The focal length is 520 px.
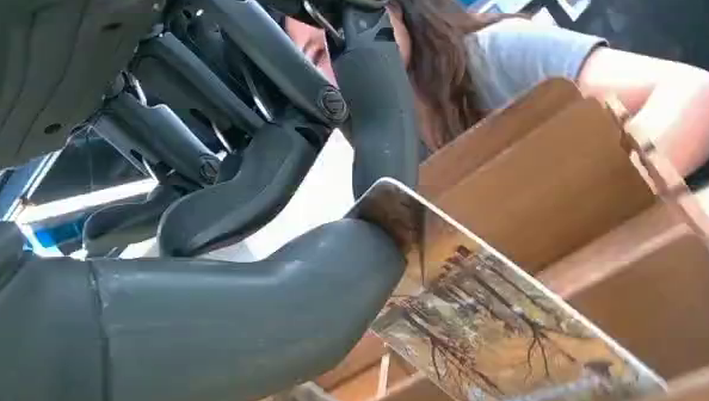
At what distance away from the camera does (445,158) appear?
0.224 m

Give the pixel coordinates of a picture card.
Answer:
(501, 339)

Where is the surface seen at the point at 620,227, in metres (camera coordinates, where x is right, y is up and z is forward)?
(0.099, -0.010, 0.193)

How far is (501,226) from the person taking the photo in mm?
211

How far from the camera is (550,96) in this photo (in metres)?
0.199

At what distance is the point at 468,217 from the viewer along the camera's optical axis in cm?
21.5

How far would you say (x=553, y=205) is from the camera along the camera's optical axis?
7.91 inches

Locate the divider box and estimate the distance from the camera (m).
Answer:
(610, 176), 0.189 m

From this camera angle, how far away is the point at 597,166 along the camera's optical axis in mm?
190

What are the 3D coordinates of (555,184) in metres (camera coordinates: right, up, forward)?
(0.076, 0.006, 0.197)

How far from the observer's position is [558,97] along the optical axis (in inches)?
7.77

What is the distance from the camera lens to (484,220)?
213mm
